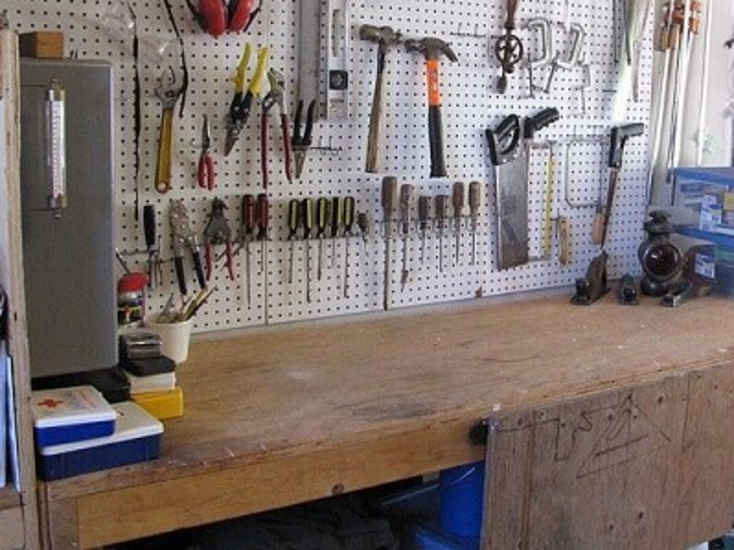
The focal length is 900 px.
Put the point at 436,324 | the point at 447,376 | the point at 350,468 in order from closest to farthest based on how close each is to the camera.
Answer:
the point at 350,468 < the point at 447,376 < the point at 436,324

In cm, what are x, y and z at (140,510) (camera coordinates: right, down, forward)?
(-29, 30, 121)

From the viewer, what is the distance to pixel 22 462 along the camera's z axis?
1.15 m

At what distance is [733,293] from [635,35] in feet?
2.30

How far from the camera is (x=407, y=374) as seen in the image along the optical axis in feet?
5.36

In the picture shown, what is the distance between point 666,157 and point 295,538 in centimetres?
154

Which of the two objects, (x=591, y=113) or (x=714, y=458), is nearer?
(x=714, y=458)

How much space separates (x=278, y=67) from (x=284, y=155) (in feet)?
0.58

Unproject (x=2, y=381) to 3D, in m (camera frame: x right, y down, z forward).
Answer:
(-0.45, 0.13, 1.15)

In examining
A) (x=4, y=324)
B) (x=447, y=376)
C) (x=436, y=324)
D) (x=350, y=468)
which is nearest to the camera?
(x=4, y=324)

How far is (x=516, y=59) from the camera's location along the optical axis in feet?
6.79

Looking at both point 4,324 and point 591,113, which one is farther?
point 591,113

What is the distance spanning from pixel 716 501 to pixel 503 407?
605mm

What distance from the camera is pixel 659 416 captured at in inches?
64.8

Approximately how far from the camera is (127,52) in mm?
1637

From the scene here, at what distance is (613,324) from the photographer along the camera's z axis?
78.9 inches

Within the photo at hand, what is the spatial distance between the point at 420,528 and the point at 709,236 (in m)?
1.15

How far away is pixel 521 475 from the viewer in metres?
1.48

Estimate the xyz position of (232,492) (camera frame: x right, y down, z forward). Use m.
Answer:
(-0.18, 0.30, 1.26)

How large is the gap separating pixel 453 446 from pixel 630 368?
435 mm

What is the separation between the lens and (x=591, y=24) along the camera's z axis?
7.27 ft

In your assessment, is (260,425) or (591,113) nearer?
(260,425)

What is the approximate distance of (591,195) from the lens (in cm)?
230
